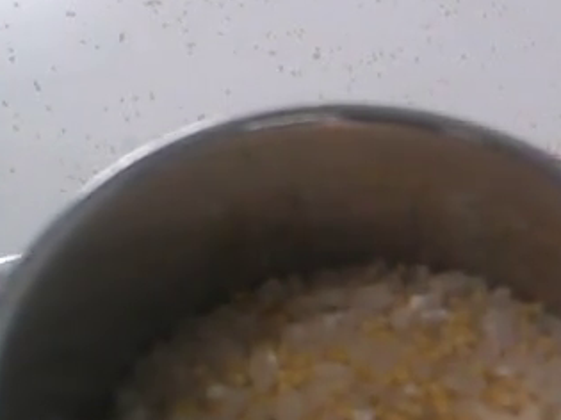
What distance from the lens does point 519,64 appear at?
46.8cm

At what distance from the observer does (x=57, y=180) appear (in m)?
0.380

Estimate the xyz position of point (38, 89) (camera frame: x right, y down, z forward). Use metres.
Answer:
(-0.111, -0.055, 0.414)

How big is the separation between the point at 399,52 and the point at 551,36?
9.4 cm

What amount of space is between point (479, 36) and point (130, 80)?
0.632ft

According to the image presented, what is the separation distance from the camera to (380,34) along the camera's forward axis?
0.471 m

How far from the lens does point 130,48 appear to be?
1.443 feet

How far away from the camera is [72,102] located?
41.2cm

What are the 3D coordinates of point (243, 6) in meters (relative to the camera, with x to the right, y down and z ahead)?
(-0.020, -0.109, 0.473)

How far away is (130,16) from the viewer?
0.456 metres

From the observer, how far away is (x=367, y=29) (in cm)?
47.2

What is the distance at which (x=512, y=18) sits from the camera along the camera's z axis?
49.4 cm

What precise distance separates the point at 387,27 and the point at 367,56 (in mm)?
28

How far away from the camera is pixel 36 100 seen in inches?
16.14

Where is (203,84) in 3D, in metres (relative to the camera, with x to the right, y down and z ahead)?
(-0.037, -0.061, 0.429)
